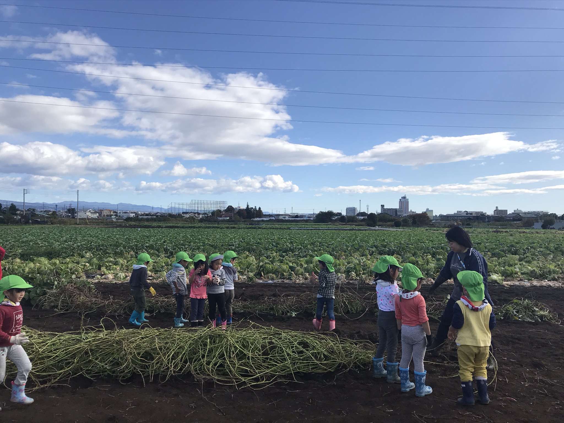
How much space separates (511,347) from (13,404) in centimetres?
711

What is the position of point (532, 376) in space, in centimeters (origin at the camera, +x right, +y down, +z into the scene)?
(339, 224, 475)

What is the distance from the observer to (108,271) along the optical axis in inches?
488

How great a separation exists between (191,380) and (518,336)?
580 centimetres

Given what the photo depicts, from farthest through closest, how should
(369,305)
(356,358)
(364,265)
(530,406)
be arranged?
(364,265) > (369,305) > (356,358) > (530,406)

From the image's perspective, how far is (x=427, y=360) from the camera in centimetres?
531

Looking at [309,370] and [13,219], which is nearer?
[309,370]

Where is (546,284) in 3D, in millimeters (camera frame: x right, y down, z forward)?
(9029, 2498, 11961)

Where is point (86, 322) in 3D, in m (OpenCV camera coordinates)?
(-3.95, 2.24, 7.08)

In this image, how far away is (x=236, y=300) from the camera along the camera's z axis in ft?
27.8

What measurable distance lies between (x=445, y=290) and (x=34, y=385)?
979cm

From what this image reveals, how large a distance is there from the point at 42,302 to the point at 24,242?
20.1 m

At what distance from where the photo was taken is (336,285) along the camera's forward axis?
33.6ft

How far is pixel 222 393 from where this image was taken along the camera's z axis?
4.20 meters

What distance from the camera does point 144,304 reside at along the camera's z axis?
6781mm

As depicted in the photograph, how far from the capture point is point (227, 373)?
4.59 metres

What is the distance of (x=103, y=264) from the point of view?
44.0 ft

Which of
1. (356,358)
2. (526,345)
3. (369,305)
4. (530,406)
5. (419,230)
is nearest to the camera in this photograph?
(530,406)

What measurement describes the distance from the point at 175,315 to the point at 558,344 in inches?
286

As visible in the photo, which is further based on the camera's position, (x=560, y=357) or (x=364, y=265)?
(x=364, y=265)

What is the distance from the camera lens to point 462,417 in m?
3.71

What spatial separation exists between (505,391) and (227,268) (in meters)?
4.64
